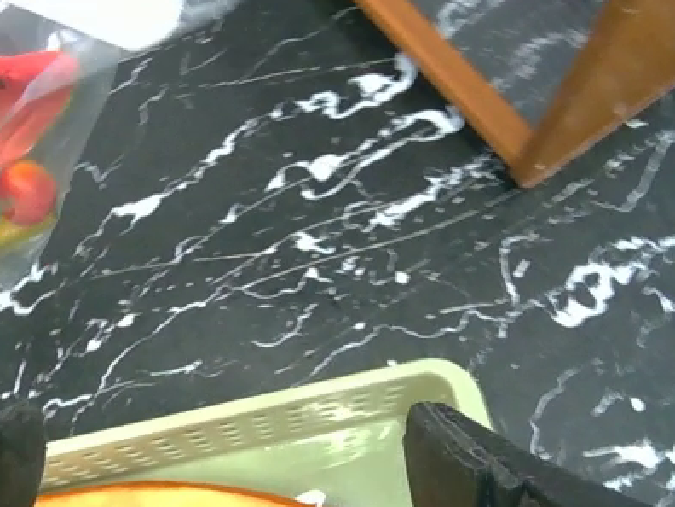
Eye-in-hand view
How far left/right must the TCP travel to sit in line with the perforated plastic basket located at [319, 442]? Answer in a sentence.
Lining my fingers up with the perforated plastic basket takes a sideways move of 39 millimetres to the right.
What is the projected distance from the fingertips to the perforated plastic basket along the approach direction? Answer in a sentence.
For the fingertips to be even with the perforated plastic basket, the arm must advance 93 millimetres.
